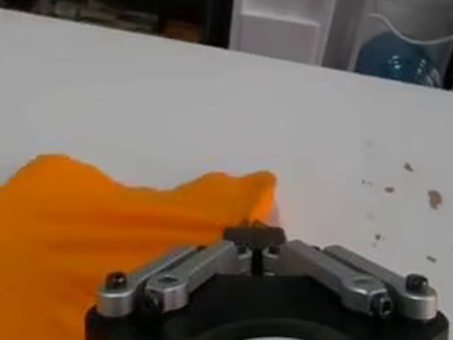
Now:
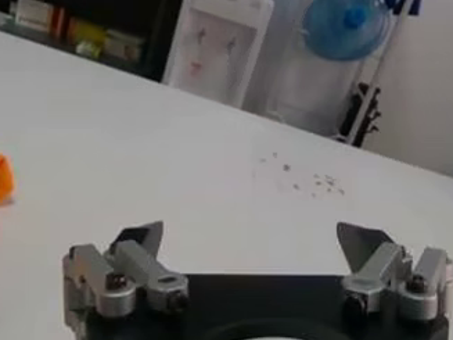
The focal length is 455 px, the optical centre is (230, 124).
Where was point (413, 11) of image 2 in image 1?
out of view
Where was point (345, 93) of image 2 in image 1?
out of view
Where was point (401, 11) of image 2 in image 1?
out of view
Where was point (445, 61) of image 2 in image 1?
out of view
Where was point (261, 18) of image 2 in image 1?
out of view
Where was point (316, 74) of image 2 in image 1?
out of view
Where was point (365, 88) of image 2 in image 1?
out of view
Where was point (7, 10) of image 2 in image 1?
out of view
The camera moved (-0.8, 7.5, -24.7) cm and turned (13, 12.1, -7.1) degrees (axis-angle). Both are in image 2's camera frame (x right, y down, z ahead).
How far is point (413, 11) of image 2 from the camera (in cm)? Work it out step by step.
Match in image 1: out of view, so can't triangulate
Depth ≈ 153.1 cm
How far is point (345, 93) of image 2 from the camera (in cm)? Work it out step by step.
Match in image 1: out of view, so can't triangulate
Depth ≈ 198.3 cm
